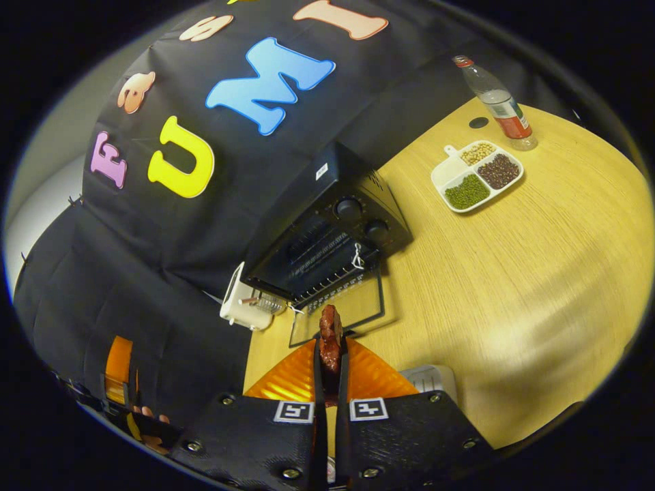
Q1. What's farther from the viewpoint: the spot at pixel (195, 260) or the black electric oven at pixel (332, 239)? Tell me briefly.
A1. The spot at pixel (195, 260) is deeper.

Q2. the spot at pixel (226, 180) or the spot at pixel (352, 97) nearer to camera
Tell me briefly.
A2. Pretty sure it's the spot at pixel (352, 97).

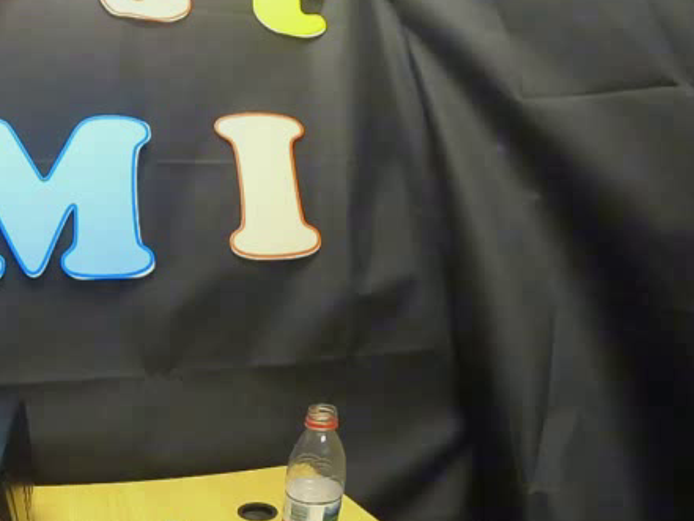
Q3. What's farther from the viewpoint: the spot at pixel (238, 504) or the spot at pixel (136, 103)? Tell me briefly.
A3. The spot at pixel (136, 103) is deeper.

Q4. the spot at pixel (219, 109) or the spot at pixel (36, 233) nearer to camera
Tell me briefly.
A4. Pretty sure it's the spot at pixel (36, 233).

